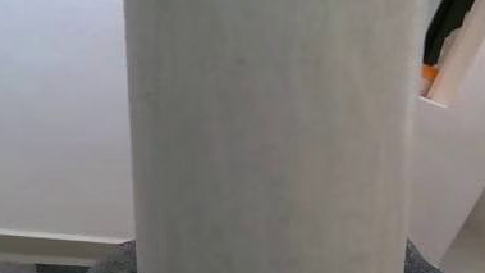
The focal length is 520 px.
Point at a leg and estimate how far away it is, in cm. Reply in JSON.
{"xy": [268, 186], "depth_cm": 5.5}
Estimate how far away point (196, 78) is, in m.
0.06
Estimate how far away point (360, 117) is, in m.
0.06
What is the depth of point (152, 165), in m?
0.06
